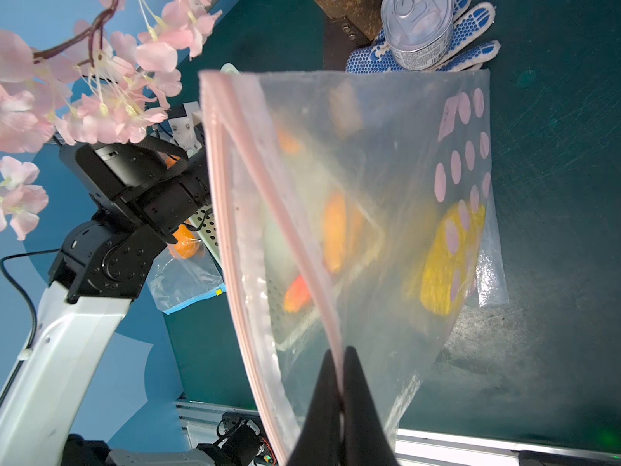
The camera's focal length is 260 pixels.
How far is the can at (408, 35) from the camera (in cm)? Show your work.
True size ≈ 7.1 cm
Opposite edges: (384, 35), (452, 35)
Size in the image = 452 - 384 = 68 px
Distance from the camera = focal length · true size / size in the image = 260 · 7.1 / 68 = 27.1 cm
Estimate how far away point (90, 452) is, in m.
0.288
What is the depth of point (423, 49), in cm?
28.1
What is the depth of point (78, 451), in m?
0.279
